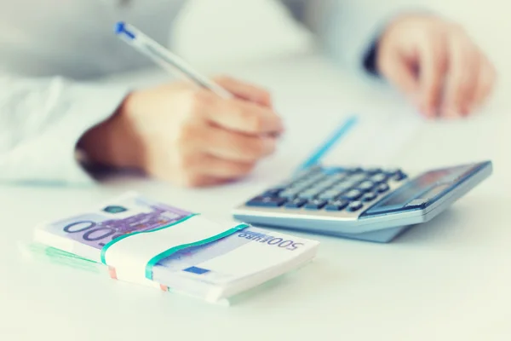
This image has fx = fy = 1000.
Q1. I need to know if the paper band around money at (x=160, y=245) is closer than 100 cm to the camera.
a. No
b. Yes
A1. b

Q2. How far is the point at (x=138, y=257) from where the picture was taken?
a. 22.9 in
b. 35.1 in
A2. a

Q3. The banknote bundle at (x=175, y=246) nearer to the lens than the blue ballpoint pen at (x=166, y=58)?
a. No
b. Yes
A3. b

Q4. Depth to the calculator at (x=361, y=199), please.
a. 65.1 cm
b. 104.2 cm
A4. a

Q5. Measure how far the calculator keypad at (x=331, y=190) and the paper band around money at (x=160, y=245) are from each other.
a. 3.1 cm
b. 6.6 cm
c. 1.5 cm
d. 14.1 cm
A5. d

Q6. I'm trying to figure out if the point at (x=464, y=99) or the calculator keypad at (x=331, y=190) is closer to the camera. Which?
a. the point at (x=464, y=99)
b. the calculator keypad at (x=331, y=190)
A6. b

